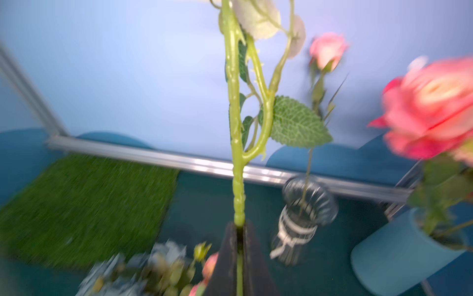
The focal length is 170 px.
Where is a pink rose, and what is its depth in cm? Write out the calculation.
Position in the image: (329, 46)
Endpoints: (312, 42), (340, 58)
Apparent size = √((340 - 312)² + (58 - 42)²) = 32 px
True size ≈ 5.5 cm
Distance from the camera = focal length · true size / apparent size = 170 · 5.5 / 32 = 29.2 cm
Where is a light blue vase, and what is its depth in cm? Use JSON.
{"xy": [398, 256], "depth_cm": 30.9}
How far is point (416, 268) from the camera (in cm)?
29.4
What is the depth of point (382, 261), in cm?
34.1
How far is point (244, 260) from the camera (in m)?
0.071
